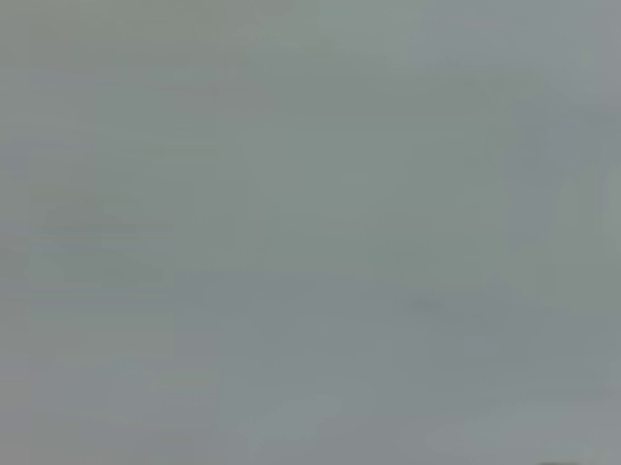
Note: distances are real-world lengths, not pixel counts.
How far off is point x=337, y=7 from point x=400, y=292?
Around 13.0 cm, point to point.
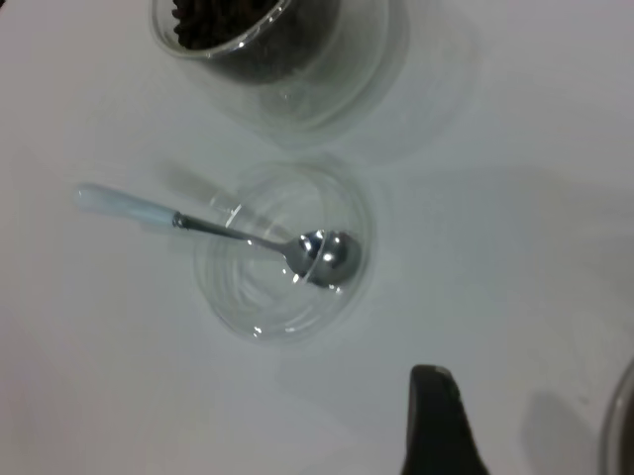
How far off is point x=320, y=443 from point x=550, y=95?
Around 17.0 cm, point to point.
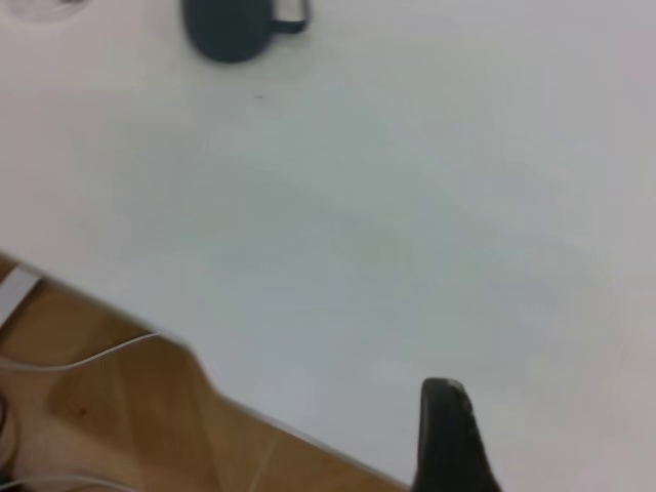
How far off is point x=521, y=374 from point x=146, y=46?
Around 48.1 cm, point to point.
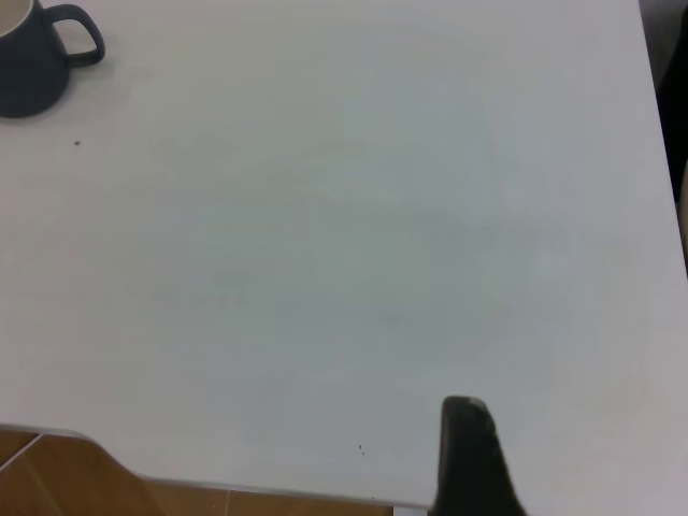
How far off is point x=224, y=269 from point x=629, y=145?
Around 37.7 cm, point to point.
